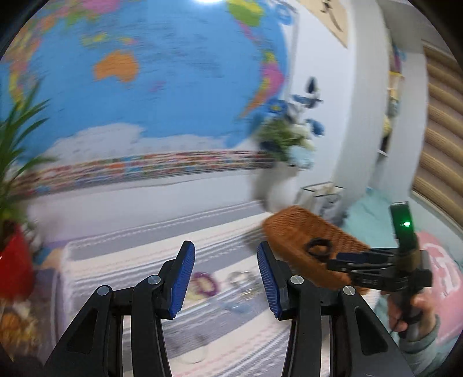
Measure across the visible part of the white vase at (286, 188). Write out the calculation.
Physical span ≈ 9.0 cm
Edges: (269, 185), (297, 191)
Span in the image = √((297 − 269)² + (191 − 185)²) = 29 px
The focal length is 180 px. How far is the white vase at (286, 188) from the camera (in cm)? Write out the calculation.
Depth = focal length × physical span / span in the image = 180 × 9.0 / 29 = 55.9 cm
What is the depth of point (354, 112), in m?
0.716
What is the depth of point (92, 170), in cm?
30.0
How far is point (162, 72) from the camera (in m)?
0.286
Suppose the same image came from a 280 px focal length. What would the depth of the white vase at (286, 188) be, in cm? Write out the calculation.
Depth = focal length × physical span / span in the image = 280 × 9.0 / 29 = 86.9 cm
